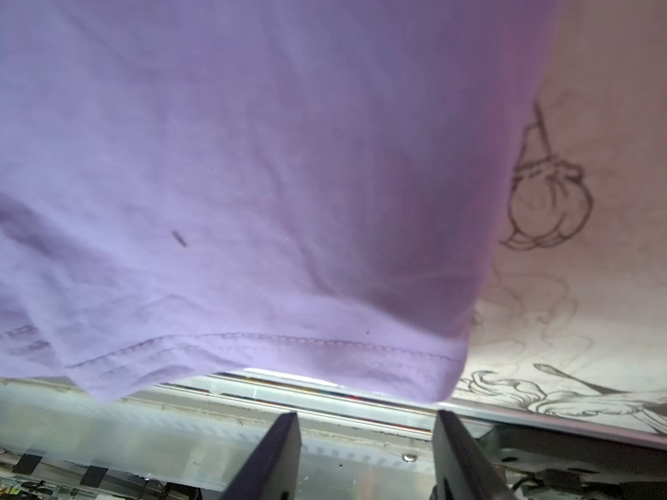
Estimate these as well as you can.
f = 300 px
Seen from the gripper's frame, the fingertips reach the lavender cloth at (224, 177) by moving three centimetres left, eight centimetres up and one centimetre back.
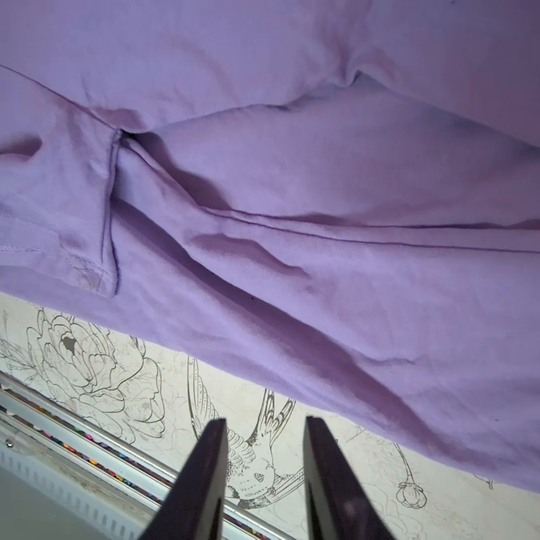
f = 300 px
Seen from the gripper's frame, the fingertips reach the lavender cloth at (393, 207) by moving six centimetres right, four centimetres up and nine centimetres forward.
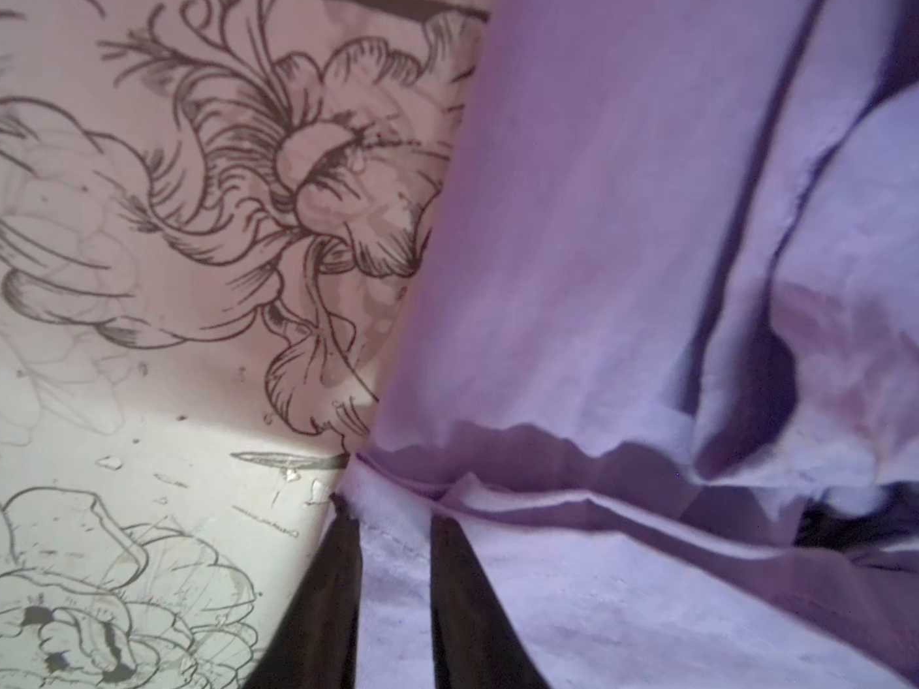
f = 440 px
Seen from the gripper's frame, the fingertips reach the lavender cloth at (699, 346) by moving seven centimetres right, three centimetres up and two centimetres forward.
